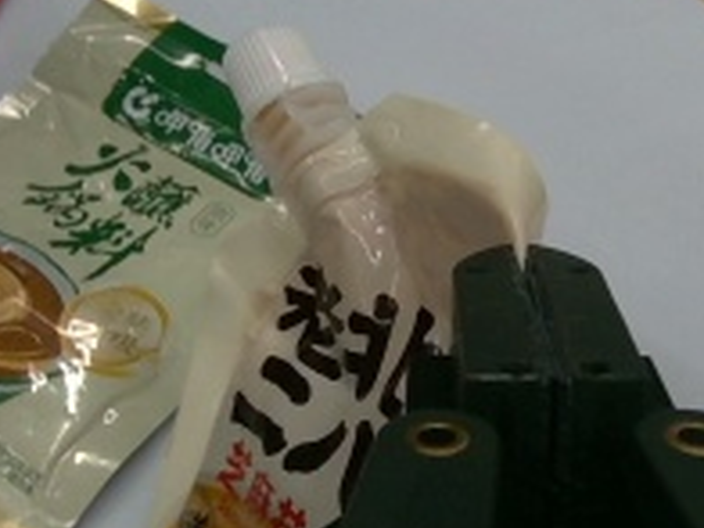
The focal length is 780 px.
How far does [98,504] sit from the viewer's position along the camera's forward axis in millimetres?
211

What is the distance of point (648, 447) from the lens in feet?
0.218

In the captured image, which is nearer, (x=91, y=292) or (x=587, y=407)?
(x=587, y=407)

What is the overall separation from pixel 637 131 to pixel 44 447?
0.247 metres

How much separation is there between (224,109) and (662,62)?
0.202 metres

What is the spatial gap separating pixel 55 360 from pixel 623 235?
0.192 metres

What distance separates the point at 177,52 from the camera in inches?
11.79

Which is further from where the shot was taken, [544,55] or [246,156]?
[544,55]

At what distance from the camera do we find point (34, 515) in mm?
204

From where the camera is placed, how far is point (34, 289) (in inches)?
9.26

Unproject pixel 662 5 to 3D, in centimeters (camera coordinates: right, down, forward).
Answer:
(15.8, -13.1, 37.8)

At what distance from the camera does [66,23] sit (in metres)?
0.337

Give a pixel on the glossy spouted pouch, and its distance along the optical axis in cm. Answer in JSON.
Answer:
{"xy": [346, 317], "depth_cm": 15.0}

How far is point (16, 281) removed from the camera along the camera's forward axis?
0.236 meters

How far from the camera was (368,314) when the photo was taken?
0.149 meters

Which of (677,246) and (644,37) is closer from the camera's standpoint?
(677,246)

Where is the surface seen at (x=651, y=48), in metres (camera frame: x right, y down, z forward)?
(0.142, -0.102, 0.354)

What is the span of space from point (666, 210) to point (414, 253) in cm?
18.1
